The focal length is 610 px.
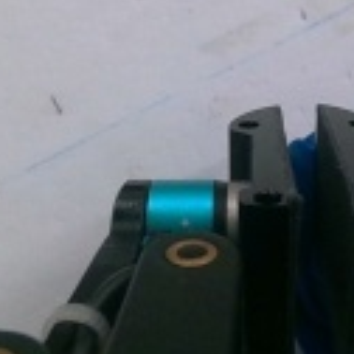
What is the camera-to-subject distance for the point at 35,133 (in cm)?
13.5

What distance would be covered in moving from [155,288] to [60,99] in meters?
0.080

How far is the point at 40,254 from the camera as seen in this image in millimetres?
121

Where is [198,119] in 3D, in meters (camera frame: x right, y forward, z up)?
(0.005, 0.136, 0.013)

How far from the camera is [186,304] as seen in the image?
2.61 inches

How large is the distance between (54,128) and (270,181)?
0.065 meters

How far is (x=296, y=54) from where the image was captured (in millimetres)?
145

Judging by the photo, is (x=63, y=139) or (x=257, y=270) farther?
(x=63, y=139)

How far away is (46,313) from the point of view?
11.5cm

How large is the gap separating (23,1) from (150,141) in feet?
0.175

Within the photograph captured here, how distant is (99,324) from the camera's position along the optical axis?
72mm

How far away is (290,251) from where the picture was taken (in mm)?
82

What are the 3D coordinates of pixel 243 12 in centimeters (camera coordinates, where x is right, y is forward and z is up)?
(1.7, 15.2, 4.2)

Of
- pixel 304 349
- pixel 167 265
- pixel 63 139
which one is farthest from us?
pixel 63 139

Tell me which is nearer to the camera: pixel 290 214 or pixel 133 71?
pixel 290 214

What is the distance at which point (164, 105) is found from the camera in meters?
0.138

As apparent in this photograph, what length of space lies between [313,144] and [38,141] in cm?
6.0

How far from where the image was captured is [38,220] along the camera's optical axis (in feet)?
0.409

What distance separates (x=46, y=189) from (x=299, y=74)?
0.063 metres

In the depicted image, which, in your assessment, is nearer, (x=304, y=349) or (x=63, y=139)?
(x=304, y=349)

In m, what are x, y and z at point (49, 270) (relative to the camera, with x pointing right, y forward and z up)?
(-0.024, 0.119, -0.018)

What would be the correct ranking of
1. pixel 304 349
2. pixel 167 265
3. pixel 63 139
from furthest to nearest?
pixel 63 139 → pixel 304 349 → pixel 167 265

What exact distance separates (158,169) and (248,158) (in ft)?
0.118
